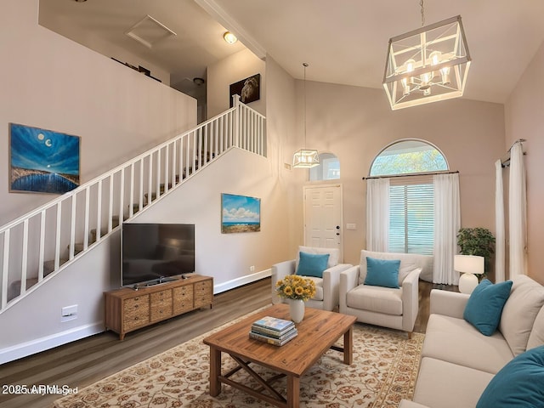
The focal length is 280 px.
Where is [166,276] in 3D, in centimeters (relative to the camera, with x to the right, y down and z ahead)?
(-148, 102, 392)

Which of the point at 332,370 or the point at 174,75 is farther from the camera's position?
the point at 174,75

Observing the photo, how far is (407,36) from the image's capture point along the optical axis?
2.00 m

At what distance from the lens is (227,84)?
23.2 feet

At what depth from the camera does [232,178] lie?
217 inches

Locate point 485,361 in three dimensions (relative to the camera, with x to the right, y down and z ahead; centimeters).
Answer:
(141, 104, 184)

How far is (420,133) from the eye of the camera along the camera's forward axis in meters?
5.93

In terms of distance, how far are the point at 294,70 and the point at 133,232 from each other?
18.2ft

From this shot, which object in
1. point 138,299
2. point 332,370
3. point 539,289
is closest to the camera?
point 539,289

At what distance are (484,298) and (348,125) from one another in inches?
203

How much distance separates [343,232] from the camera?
22.1ft

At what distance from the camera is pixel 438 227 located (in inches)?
220

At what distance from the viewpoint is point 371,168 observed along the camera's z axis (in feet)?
21.2

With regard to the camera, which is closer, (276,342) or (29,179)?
(276,342)

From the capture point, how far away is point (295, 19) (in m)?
4.61

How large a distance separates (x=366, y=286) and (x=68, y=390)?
3.27 m

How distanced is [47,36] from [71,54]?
32cm

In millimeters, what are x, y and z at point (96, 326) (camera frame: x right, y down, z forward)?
(-2094, 1465, 3336)

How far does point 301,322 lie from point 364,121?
210 inches

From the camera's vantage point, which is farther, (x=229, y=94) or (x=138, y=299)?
(x=229, y=94)

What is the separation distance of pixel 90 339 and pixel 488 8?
18.3 ft

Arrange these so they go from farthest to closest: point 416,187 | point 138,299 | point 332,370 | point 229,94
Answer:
point 229,94
point 416,187
point 138,299
point 332,370

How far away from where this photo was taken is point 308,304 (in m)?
3.90
